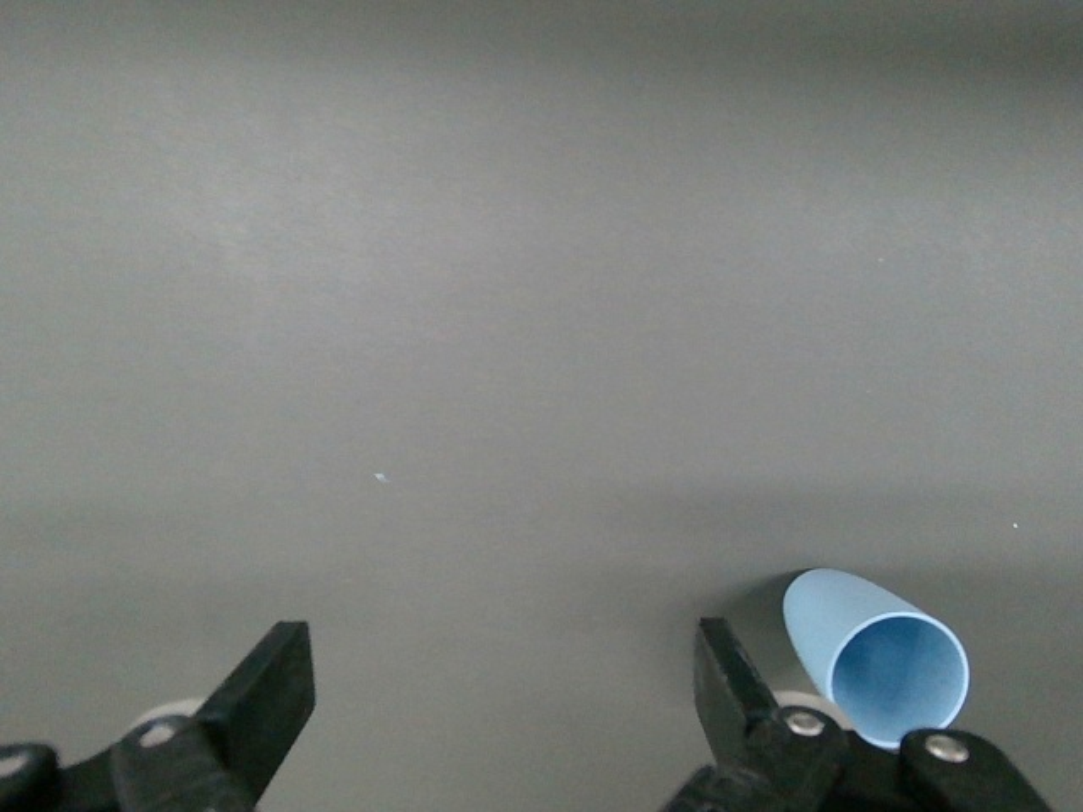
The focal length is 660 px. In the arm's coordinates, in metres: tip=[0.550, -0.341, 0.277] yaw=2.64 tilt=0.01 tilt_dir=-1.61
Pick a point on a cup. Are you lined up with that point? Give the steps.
Cup: at (882, 685)
Where the gripper would land: (534, 470)
Gap right in the image ≈ 0.206 m
Gap up in the image ≈ -0.120 m
Image right, in the arm's axes = (cos(yaw), sin(yaw)) = (cos(2.64), sin(2.64)) = (-0.877, 0.481)
Image up, in the arm's axes = (-sin(yaw), cos(yaw)) = (-0.481, -0.877)
Move = gap right * image right + gap up * image up = 0.206 * (-0.877, 0.481) + (-0.120) * (-0.481, -0.877) = (-0.123, 0.204) m
Goal = tip + move = (0.550, -0.341) + (-0.123, 0.204) = (0.427, -0.137) m
Length of the move = sqrt((-0.123)^2 + 0.204^2) = 0.238 m
Lined up (within 0.02 m)? 0.238 >= 0.02, so no
